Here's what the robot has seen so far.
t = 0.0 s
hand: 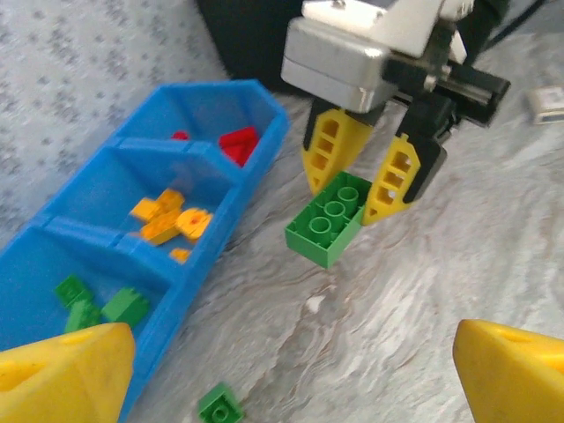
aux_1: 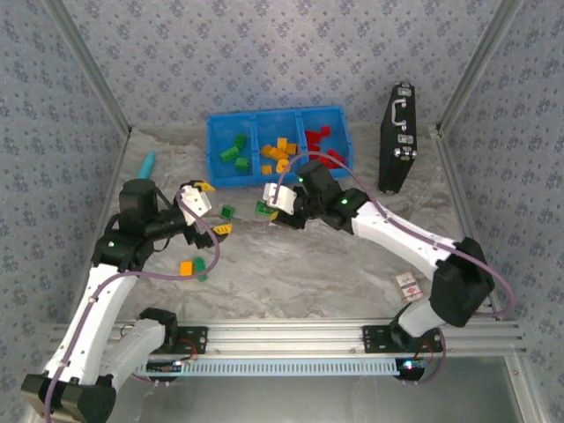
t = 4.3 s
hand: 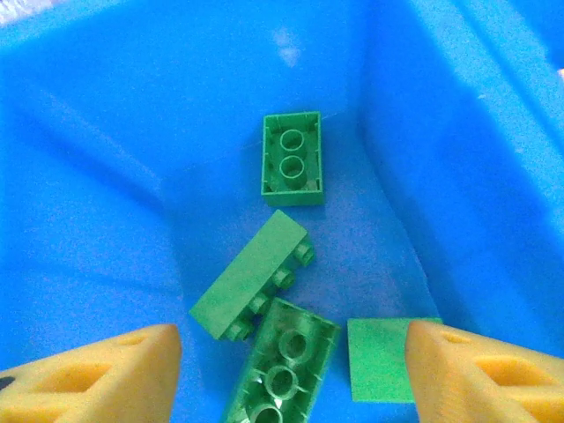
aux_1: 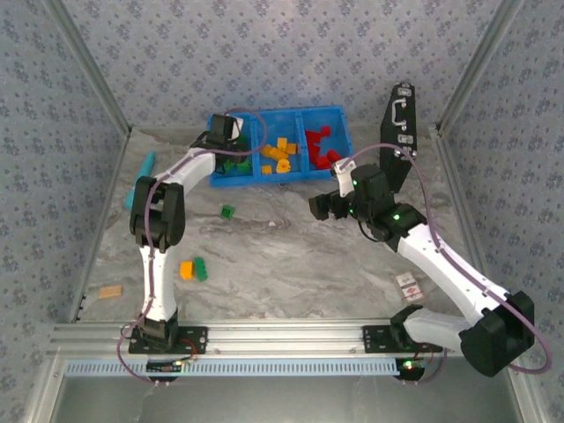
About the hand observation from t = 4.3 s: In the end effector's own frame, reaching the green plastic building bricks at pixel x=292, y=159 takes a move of 0 mm right, 19 mm up and 105 mm forward.
